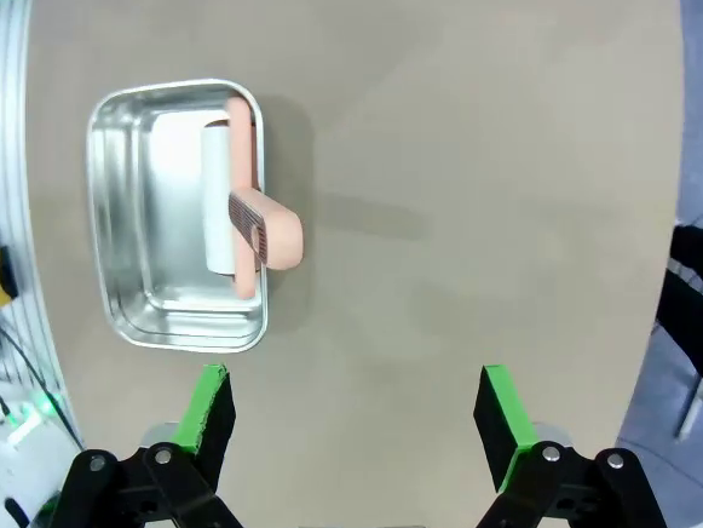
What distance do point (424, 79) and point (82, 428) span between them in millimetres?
477

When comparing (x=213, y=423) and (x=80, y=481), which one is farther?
(x=213, y=423)

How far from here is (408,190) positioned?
32.4 centimetres

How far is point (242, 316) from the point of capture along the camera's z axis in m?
0.336

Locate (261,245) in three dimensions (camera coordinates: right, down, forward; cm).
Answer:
(-3.7, -0.8, 18.1)

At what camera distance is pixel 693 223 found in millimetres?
1212

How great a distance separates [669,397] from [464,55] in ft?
5.804

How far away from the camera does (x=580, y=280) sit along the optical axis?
1.119ft

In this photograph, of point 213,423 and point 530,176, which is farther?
point 530,176

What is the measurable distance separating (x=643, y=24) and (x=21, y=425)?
3.061 feet

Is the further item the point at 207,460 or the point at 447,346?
the point at 447,346

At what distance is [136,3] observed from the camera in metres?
0.281

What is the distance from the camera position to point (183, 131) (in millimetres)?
310

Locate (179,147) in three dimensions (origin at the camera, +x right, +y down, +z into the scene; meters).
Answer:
(-0.133, -0.090, 0.314)

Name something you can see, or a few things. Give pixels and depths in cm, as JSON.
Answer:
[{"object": "pan", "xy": [176, 216], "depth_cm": 32.9}, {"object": "brush", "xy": [264, 227], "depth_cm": 17.4}]

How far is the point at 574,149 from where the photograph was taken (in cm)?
31.1

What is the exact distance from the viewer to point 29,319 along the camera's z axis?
1.713ft

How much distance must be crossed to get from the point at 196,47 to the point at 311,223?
16.5 centimetres
